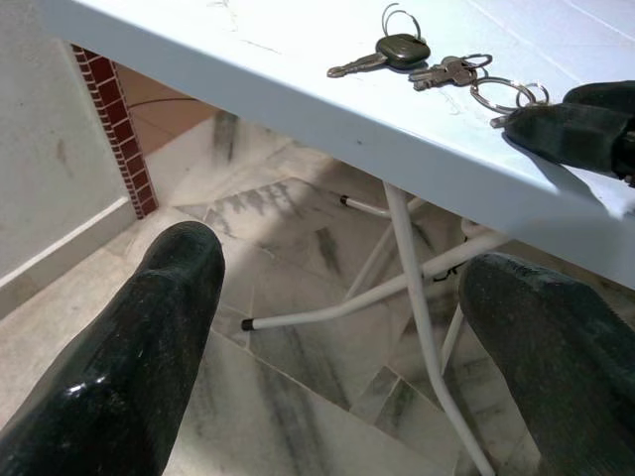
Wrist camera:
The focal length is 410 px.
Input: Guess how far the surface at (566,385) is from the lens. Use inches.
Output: I'd say 2.6in.
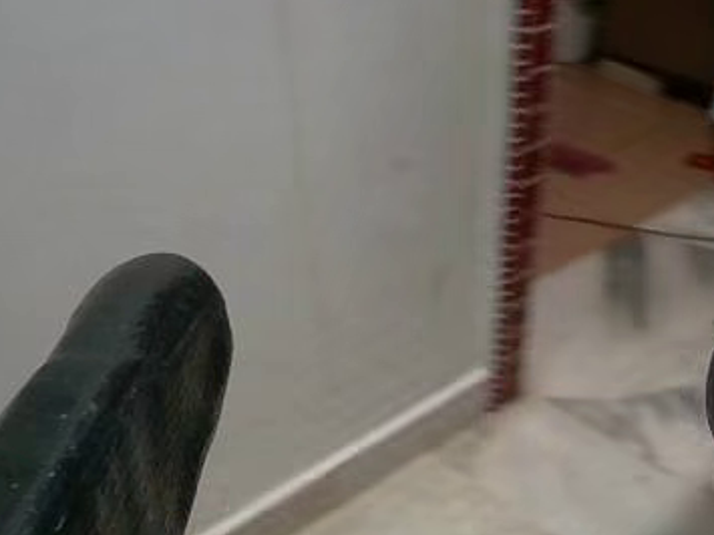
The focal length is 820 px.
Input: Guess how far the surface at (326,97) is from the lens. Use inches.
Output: I'd say 32.4in.
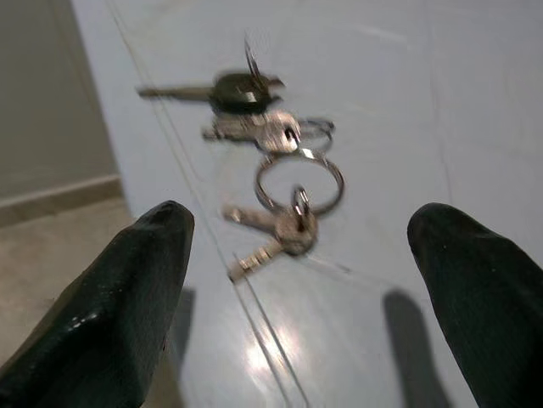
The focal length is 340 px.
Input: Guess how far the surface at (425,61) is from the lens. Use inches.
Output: I'd say 9.5in.
